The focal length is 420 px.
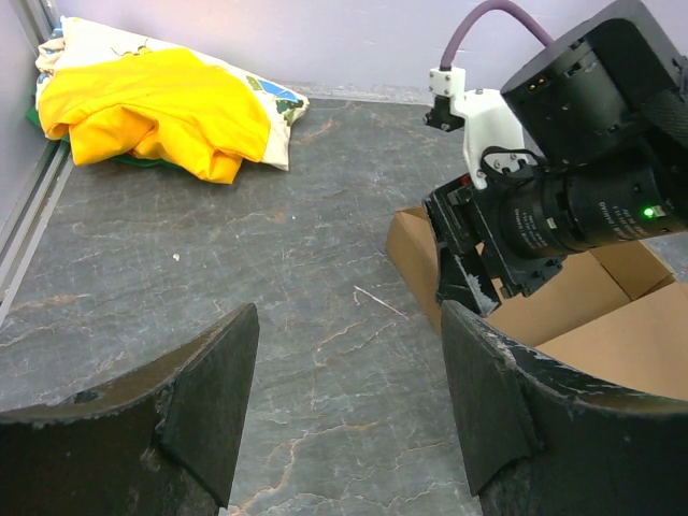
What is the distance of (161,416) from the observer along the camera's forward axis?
0.244 ft

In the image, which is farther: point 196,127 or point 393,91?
point 393,91

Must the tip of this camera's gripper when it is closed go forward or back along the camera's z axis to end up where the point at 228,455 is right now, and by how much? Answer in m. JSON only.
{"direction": "back", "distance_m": 0.038}

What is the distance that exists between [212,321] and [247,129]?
24.4 cm

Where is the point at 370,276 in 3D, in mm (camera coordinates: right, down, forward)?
(22, 22, 480)

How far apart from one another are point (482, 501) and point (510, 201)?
0.726 feet

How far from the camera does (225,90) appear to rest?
21.19 inches

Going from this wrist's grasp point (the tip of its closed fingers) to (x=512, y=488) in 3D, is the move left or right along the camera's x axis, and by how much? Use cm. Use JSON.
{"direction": "right", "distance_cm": 3.4}

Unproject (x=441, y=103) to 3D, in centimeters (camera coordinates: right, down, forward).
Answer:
(6.3, -10.7, 29.2)

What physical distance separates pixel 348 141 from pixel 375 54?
15.0cm

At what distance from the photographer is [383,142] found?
63.4 centimetres

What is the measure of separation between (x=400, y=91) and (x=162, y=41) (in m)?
0.37

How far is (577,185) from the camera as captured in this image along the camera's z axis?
0.780ft

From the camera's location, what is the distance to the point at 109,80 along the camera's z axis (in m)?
0.51

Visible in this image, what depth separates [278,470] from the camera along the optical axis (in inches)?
13.71

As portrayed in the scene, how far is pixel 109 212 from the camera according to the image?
0.49 metres

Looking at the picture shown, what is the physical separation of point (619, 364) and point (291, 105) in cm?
50.8

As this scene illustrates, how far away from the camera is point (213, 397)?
0.10m

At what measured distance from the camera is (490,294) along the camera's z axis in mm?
313

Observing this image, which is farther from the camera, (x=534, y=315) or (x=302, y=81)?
(x=302, y=81)

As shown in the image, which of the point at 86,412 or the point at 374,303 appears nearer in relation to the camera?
the point at 86,412

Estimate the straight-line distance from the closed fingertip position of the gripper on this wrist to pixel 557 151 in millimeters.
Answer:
154

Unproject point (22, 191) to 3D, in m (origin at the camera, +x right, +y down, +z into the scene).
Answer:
(-0.413, -0.082, 0.521)

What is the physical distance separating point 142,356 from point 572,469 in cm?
40.9

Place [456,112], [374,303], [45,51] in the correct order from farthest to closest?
[45,51]
[374,303]
[456,112]

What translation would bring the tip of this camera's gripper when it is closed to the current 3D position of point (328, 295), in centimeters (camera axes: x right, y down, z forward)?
(-2.2, 2.2, 31.0)

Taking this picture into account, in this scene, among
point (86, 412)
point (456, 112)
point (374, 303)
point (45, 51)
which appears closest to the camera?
point (86, 412)
